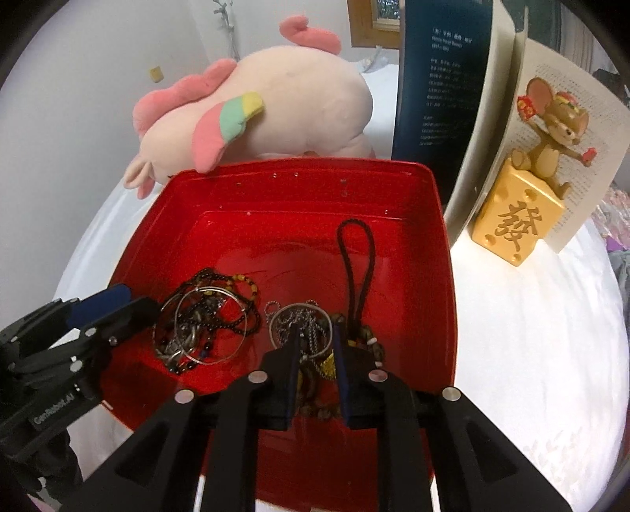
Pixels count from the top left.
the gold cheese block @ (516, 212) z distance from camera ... 14.9 cm
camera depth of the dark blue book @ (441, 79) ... 11.0 cm
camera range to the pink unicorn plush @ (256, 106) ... 17.0 cm
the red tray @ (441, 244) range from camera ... 13.0 cm
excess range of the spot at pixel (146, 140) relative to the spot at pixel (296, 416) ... 4.1 cm
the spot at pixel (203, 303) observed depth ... 18.9 cm
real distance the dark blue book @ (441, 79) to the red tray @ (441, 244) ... 11.8 cm
